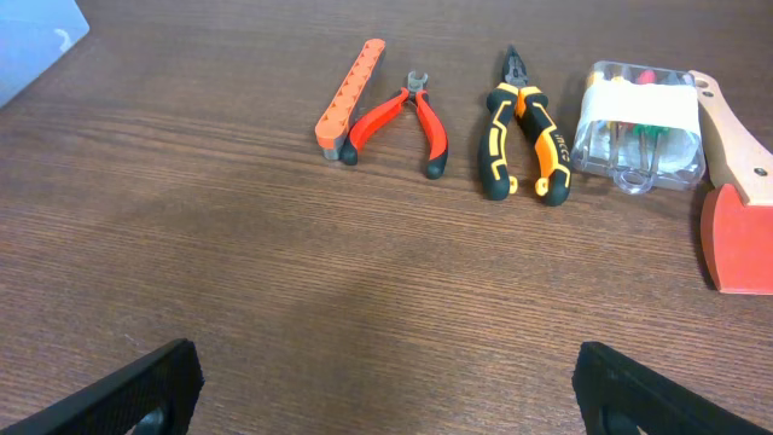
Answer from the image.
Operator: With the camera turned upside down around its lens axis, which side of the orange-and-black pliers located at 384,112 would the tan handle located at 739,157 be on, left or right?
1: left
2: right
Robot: 1
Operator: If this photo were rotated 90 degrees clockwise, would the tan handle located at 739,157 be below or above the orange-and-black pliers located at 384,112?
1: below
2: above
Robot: 1
